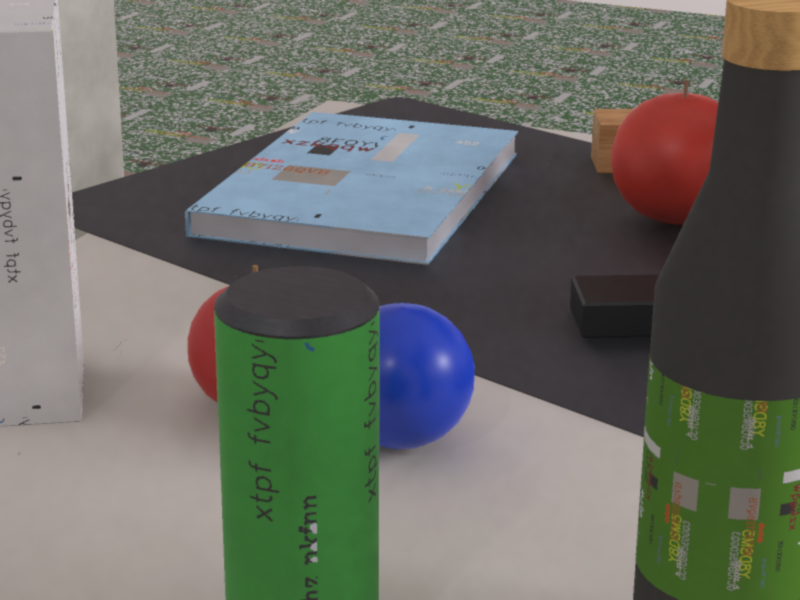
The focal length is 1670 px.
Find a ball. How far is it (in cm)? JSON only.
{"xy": [420, 376], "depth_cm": 68.9}
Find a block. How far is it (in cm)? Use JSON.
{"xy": [613, 305], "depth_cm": 82.6}
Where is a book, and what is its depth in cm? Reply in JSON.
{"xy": [357, 187], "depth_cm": 99.7}
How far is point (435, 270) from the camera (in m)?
0.917
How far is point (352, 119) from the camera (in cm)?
112.9
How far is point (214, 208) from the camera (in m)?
0.960
